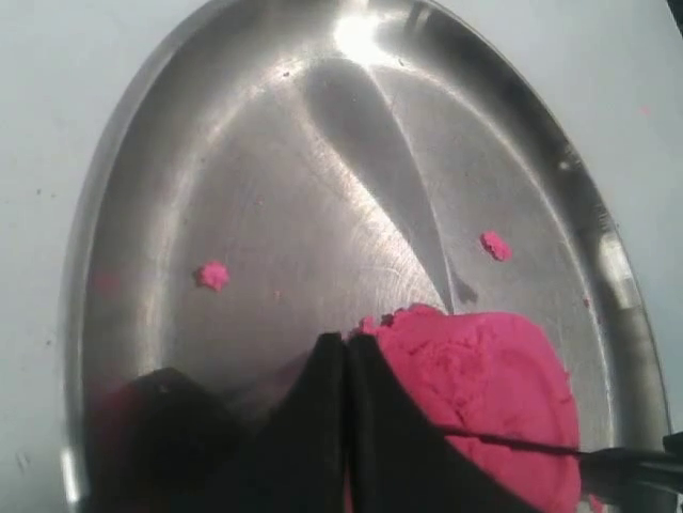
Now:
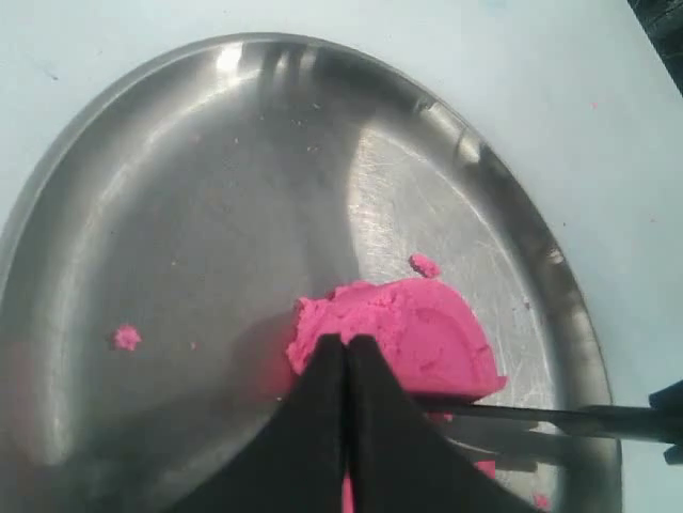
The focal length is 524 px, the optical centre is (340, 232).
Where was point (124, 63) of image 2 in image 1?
out of view
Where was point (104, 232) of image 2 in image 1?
[197, 160]
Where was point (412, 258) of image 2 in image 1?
[484, 236]
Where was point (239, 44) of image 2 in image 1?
out of view
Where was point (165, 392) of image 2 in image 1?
[249, 341]
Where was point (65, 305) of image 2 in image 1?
[158, 231]
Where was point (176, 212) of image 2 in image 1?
[265, 151]
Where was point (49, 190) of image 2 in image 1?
[152, 102]
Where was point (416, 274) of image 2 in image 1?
[487, 256]
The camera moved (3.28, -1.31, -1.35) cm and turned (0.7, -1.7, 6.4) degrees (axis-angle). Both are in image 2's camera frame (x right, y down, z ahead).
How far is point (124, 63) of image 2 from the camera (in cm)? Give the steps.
Match in image 1: out of view, so can't triangulate
Depth ~ 18.4 cm
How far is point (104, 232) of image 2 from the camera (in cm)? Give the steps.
Match in image 1: (197, 160)
Lens distortion: small
With the camera's turn undone = (197, 160) rotated by (-0.7, 1.7, -6.4) degrees = (207, 182)
Shift in x = 207 - 104 = 103 px
Pixels from centre = 207 - 340 = -133 px
Depth = (focal length * move right - pixels from centre * move ahead) / shift = (524 * 3.28 - (-133) * (-1.35)) / 103 = (1718.72 - 179.55) / 103 = 1539.17 / 103 = 14.9 cm
